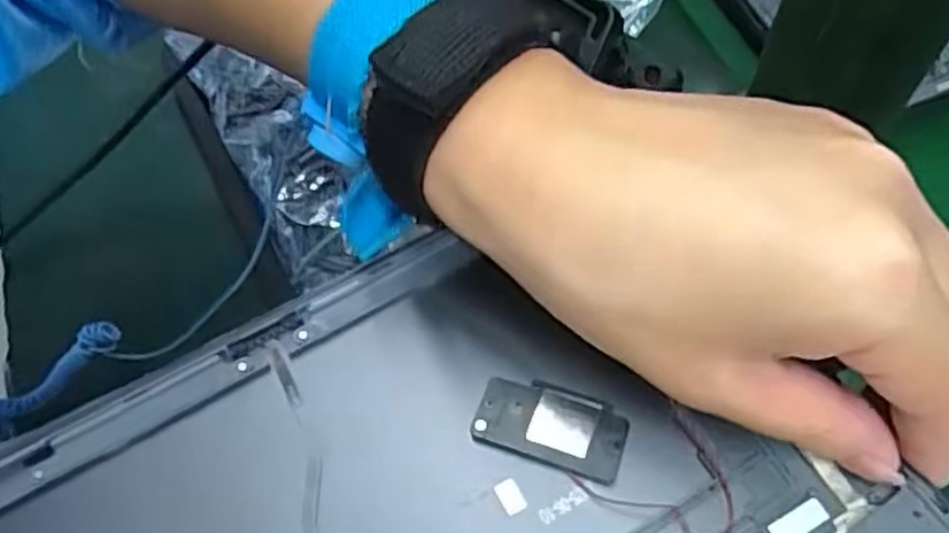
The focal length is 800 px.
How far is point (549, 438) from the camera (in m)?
0.213
